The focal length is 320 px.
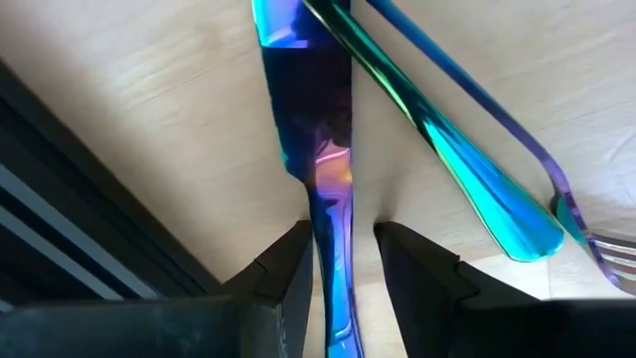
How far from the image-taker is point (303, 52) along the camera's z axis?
0.07 m

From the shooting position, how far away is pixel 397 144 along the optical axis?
9.0 centimetres

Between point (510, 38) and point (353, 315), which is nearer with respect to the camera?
point (510, 38)

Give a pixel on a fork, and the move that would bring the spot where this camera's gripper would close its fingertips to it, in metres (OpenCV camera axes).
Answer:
(601,248), offset (0.090, 0.005, 0.004)

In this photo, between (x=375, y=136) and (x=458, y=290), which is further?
(x=375, y=136)

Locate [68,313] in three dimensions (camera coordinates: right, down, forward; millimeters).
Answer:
(-27, 14, 34)

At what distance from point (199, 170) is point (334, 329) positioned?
0.08 m

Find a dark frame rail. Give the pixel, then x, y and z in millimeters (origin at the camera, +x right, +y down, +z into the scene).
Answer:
(89, 219), at (-69, 11, 95)

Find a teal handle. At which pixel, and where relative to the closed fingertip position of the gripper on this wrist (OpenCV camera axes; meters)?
(477, 189), offset (0.035, -0.017, -0.018)

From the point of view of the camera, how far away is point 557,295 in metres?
0.13

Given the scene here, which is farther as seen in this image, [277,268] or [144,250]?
[144,250]

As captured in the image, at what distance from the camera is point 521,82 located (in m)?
0.08

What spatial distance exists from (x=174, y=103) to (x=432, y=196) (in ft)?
0.26

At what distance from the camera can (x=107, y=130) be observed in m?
0.09

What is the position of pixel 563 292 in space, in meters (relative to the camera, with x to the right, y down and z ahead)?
(0.099, 0.045, 0.129)

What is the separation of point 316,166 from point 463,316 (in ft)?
0.16

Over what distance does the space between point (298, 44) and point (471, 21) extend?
41mm

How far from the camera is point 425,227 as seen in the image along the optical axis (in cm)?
10.8

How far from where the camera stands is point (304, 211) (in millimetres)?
104

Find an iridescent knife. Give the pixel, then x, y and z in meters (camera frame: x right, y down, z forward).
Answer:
(317, 118), at (-0.001, -0.016, 0.080)

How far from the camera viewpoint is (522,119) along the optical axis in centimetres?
8.7
